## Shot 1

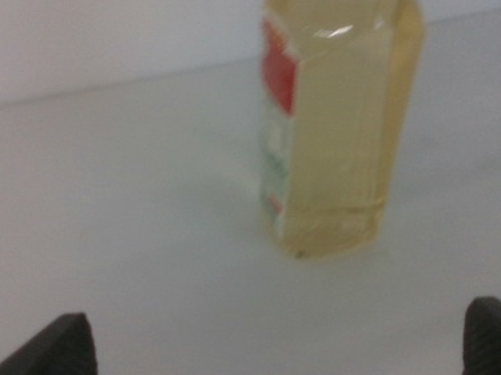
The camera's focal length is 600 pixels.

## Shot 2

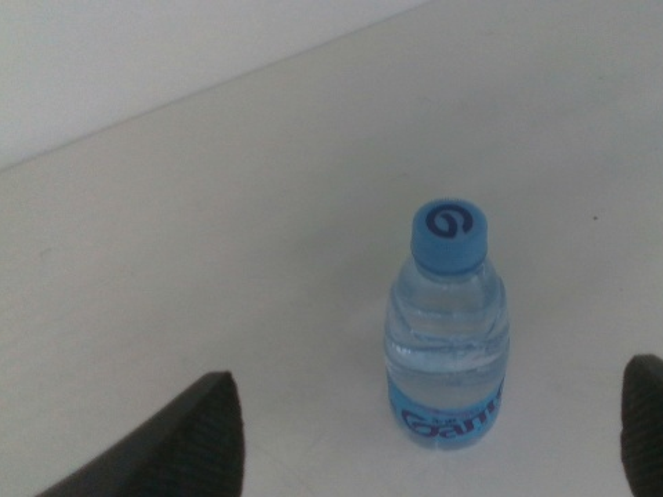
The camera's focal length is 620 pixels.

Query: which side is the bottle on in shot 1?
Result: right
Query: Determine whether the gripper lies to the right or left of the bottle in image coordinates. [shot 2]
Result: left
